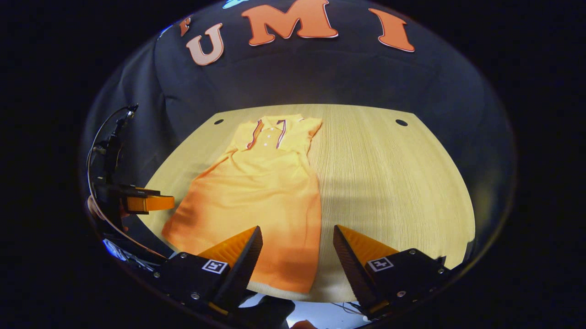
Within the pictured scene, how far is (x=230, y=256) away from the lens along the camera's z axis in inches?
3.23

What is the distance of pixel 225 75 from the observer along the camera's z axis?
0.525m

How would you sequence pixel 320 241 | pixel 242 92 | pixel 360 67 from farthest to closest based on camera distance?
pixel 242 92 → pixel 360 67 → pixel 320 241

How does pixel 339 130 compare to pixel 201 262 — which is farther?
pixel 339 130

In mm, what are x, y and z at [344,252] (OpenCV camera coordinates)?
(42, 78, 97)

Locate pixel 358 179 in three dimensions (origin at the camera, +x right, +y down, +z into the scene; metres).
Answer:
(0.136, 0.028, 0.287)

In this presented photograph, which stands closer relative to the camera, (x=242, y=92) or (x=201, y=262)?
(x=201, y=262)

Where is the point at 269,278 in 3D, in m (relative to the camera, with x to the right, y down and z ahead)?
(-0.038, 0.195, 0.164)

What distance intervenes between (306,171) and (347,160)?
107 millimetres

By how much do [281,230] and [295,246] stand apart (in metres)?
0.041

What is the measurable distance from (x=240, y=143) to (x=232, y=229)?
28.8 cm

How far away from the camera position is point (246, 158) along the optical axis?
0.377m

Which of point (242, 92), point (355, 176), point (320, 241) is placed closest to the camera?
point (320, 241)

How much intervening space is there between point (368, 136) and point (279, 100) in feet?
1.561

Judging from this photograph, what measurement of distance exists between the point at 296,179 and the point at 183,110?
853mm

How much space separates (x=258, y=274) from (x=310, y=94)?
0.723m

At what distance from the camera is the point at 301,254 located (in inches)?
7.62

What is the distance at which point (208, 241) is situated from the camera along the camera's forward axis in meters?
0.212

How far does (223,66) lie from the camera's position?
47.2 cm

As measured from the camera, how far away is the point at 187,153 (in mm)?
462

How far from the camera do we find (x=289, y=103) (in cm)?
65.2

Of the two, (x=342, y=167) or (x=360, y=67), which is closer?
(x=342, y=167)

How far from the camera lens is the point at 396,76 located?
0.372 meters
